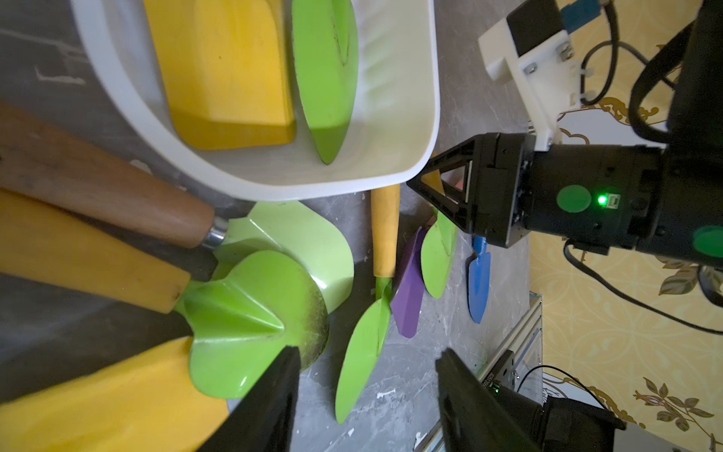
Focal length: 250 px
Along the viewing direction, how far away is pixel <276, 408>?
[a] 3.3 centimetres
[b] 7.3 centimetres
[b] 7.3 centimetres

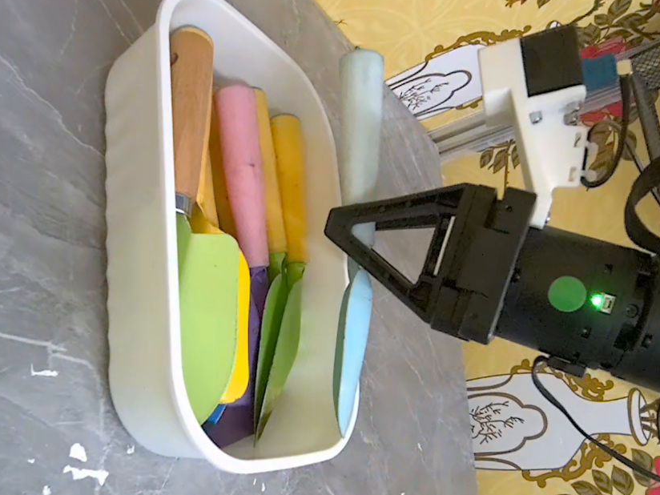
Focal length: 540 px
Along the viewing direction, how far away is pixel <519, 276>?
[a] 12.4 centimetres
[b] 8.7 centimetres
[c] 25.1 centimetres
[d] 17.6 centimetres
[c] 25.1 centimetres

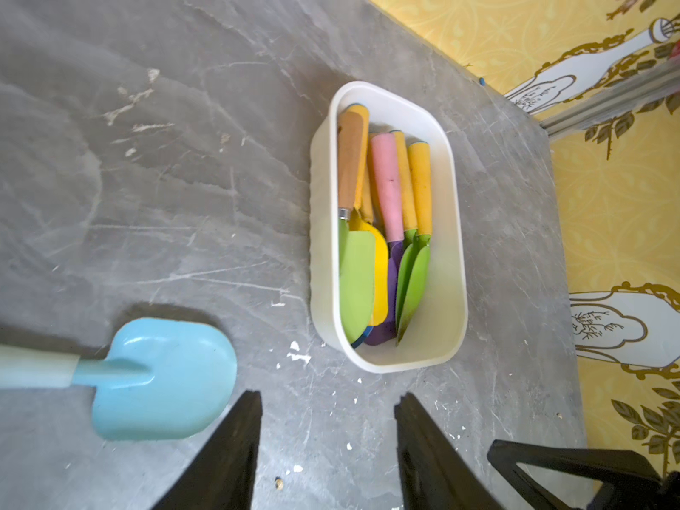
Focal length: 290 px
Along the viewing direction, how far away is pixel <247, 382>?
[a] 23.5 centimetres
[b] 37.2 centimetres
[a] 23.5 centimetres

